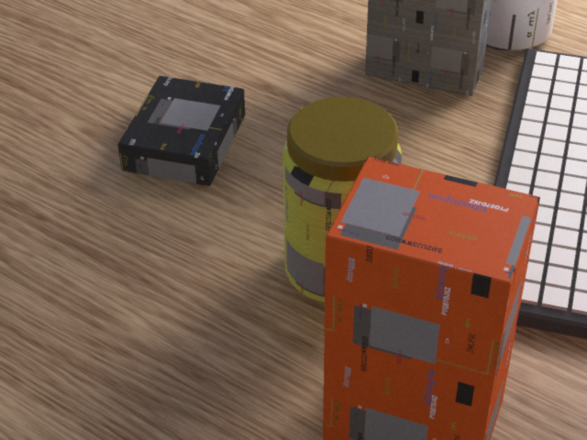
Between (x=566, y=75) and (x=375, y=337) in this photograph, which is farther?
(x=566, y=75)

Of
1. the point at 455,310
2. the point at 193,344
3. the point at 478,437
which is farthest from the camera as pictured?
the point at 193,344

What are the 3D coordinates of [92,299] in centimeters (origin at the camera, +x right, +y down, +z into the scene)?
(-13.4, 5.3, 75.5)

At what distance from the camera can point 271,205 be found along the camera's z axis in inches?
32.33

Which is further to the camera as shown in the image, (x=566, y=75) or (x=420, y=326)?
(x=566, y=75)

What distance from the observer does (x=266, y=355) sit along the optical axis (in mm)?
718

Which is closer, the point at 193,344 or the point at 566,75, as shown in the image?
the point at 193,344

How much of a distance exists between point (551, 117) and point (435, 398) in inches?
13.22

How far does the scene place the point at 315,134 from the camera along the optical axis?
68.5 cm

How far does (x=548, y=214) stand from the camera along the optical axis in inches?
30.97

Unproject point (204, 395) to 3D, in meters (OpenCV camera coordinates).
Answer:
(-0.055, 0.108, 0.694)

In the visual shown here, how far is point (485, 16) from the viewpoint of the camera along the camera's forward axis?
884mm

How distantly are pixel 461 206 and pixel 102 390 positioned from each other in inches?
10.41

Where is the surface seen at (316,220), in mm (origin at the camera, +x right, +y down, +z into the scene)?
(14, 0, 695)

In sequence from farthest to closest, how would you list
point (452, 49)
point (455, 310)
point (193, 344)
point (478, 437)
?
point (452, 49) > point (193, 344) > point (478, 437) > point (455, 310)

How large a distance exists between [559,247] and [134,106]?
0.356 m

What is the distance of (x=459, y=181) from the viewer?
584 millimetres

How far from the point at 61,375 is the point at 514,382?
281 mm

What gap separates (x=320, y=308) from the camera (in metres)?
0.747

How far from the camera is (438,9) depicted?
34.34 inches

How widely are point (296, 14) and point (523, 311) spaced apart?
399 mm

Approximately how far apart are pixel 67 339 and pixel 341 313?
0.222 metres

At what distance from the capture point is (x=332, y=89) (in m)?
0.924
